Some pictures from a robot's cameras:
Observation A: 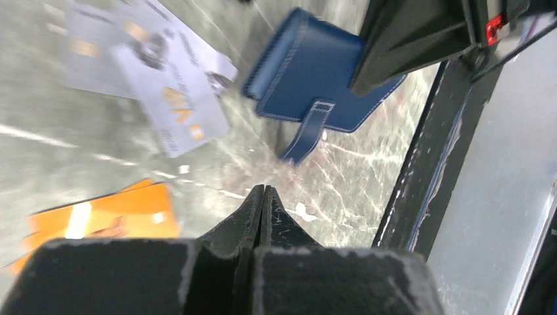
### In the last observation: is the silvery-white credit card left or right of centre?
Left

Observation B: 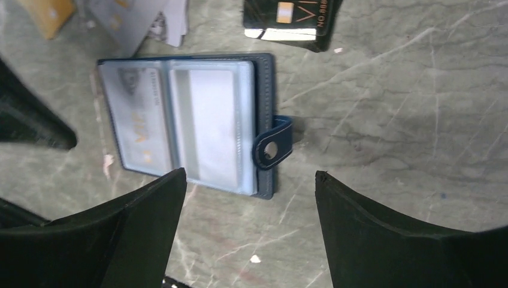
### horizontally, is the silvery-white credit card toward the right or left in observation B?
Left

